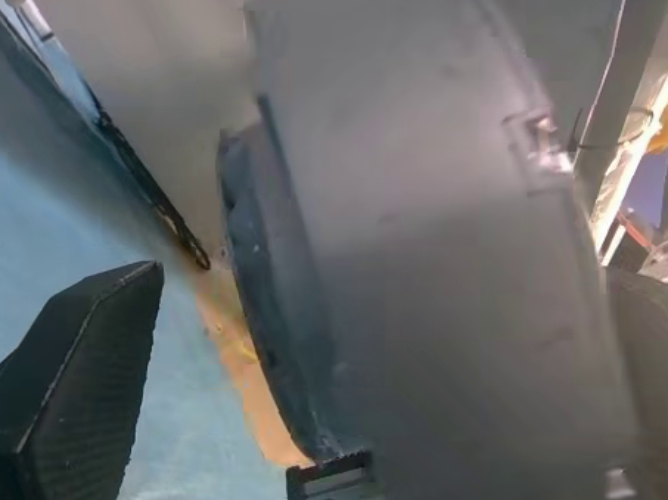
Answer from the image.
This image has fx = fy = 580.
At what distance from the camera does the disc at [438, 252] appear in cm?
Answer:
6.9
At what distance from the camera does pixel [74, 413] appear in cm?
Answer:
6.8
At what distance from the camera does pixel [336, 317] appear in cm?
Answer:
7.0
